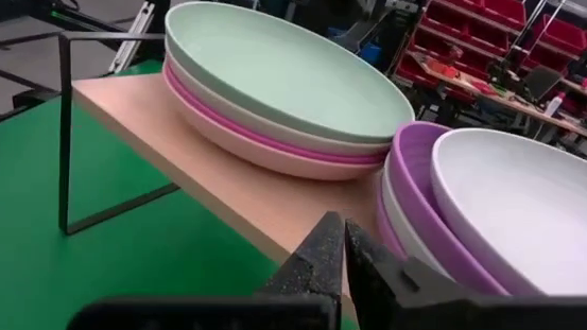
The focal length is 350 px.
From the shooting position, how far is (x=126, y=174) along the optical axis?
1.265ft

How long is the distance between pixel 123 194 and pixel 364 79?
0.878 ft

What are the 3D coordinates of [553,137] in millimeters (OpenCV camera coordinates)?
(2527, -268, 3243)

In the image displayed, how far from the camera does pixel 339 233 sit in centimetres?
8.8

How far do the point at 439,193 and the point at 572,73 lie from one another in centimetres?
431.1

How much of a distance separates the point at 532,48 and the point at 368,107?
406.6cm

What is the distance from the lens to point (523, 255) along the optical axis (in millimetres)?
210

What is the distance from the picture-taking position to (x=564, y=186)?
24.5 cm

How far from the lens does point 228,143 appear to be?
0.199 meters

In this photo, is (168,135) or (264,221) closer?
(264,221)

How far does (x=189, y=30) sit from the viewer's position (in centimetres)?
25.4

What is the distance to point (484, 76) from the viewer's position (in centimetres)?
311.0

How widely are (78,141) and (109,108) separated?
22.6 centimetres

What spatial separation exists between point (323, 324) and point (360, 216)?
0.178 m

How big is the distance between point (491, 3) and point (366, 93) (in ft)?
12.412

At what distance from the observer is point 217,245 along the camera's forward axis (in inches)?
13.47

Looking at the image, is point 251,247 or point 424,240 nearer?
point 424,240

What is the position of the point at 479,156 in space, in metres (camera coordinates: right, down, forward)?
(0.131, -0.006, 0.239)

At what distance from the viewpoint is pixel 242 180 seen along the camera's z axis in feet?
0.665

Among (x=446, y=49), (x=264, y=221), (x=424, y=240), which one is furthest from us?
(x=446, y=49)

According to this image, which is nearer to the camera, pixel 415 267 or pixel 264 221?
pixel 415 267

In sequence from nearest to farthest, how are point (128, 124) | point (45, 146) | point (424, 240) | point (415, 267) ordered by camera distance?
1. point (415, 267)
2. point (424, 240)
3. point (128, 124)
4. point (45, 146)

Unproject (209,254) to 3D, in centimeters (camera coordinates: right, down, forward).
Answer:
(-8.0, 8.5, 33.0)
